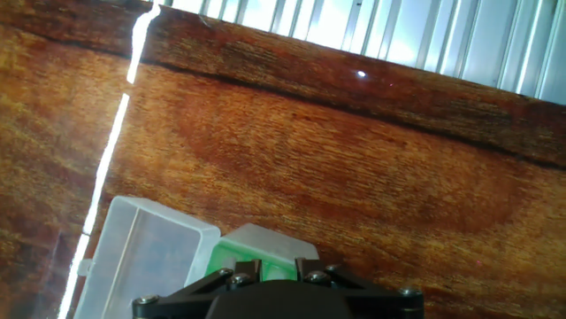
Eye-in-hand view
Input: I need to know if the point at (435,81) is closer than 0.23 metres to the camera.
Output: no
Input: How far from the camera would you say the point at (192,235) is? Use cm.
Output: roughly 40 centimetres
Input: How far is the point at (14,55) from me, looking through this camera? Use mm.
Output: roughly 445 millimetres
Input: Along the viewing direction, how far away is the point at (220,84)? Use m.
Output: roughly 0.43 metres
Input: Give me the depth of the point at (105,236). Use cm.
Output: roughly 34 centimetres
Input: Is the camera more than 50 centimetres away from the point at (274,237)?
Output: no
